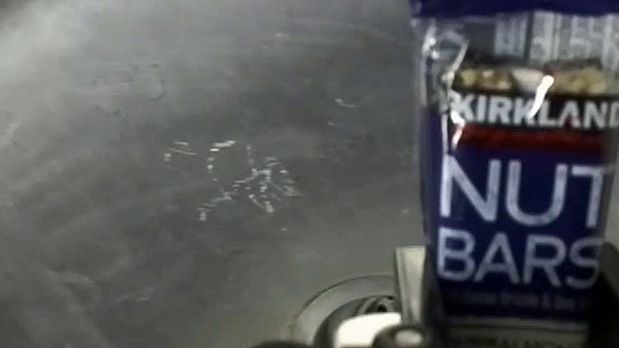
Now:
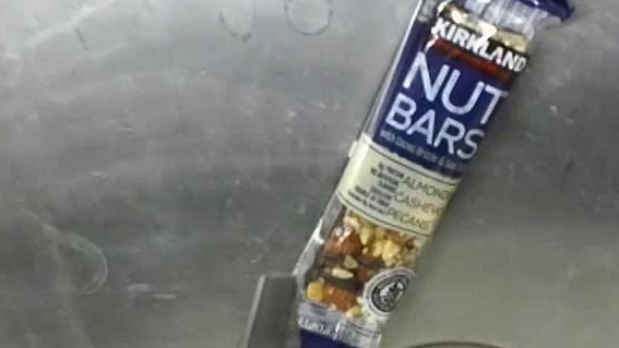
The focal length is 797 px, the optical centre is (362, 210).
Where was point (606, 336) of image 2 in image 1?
hidden
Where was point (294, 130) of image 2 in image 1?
[176, 165]
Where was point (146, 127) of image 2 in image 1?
[82, 190]
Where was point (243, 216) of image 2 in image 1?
[169, 232]
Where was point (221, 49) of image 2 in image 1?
[106, 126]
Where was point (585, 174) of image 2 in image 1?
[385, 138]
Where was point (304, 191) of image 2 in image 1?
[200, 204]
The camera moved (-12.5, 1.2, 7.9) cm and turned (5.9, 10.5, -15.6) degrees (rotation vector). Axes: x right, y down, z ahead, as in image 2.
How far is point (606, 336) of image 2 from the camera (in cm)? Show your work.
In image 1: hidden, so can't triangulate
Estimated depth ≈ 28.9 cm
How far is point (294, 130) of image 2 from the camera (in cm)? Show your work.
In image 1: (176, 165)
Lens distortion: small
Without the rotation = (176, 165) rotated by (-5.9, -10.5, 15.6) degrees = (25, 174)
Disparity in x = 25 − 294 = -269 px
Pixels from centre = 25 − 362 = -337 px
Depth = (focal length × move right − pixels from centre × move ahead) / disparity = (797 × (-12.5) − (-337) × 7.9) / (-269) = (-9962.5 − (-2662.3)) / (-269) = -7300.2 / (-269) = 27.1 cm
